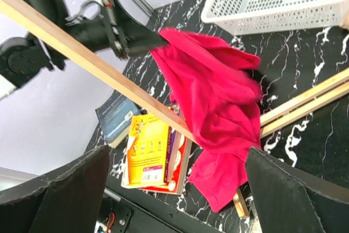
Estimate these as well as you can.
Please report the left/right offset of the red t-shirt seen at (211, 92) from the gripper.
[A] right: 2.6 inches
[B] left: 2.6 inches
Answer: [A] right: 2.6 inches
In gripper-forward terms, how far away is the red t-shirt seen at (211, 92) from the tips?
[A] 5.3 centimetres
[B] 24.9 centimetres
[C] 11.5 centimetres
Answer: [B] 24.9 centimetres
